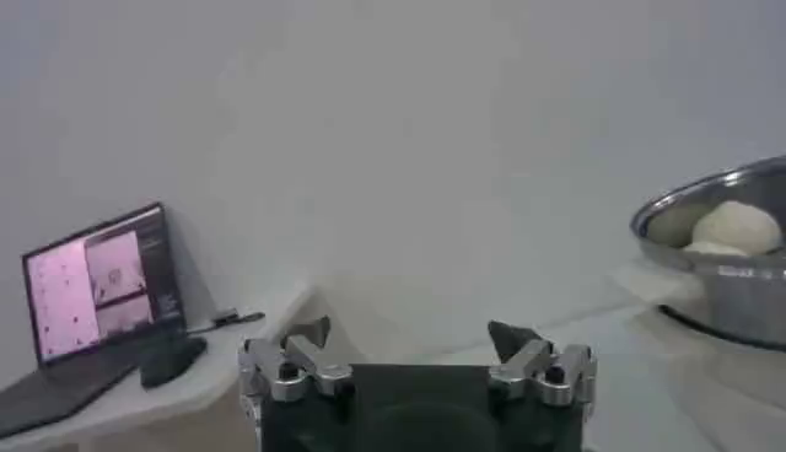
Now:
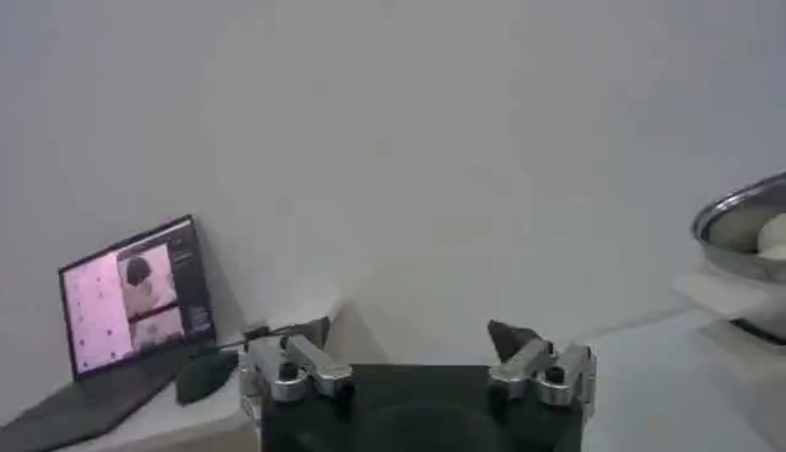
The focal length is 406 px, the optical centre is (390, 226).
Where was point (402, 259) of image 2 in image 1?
[370, 250]
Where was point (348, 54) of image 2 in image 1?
[320, 46]
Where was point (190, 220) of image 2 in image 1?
[160, 208]
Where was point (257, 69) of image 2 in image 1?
[229, 58]
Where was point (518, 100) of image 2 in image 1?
[484, 97]
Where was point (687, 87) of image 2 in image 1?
[641, 91]
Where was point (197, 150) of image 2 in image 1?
[167, 137]
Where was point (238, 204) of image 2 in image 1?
[209, 193]
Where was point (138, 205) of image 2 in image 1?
[106, 192]
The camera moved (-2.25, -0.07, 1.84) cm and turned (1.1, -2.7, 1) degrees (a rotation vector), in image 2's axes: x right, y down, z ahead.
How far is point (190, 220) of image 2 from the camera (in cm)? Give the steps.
Match in image 1: (160, 208)
Lens distortion: small
Corrected for the turn = (160, 208) rotated by (-1.1, 2.7, -1) degrees = (185, 220)
Shift in x = 185 - 190 = -5 px, too small to triangulate
Estimated depth ≈ 80.2 cm
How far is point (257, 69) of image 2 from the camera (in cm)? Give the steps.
Match in image 1: (229, 58)
Lens distortion: small
Corrected for the turn = (229, 58) rotated by (-1.1, 2.7, -1) degrees = (249, 72)
Shift in x = 249 - 257 = -8 px, too small to triangulate
Estimated depth ≈ 74.2 cm
